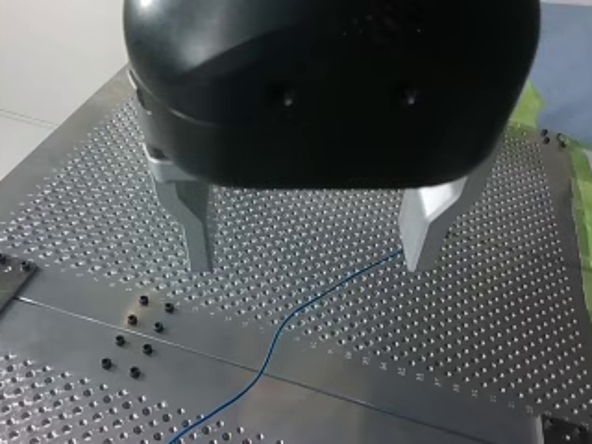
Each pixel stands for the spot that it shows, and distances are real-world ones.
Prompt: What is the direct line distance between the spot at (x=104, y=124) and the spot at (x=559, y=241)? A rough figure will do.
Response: 0.71 m

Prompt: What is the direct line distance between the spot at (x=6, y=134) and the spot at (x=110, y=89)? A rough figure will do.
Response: 1.19 m

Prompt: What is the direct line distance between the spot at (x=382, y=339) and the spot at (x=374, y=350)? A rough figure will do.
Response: 0.02 m

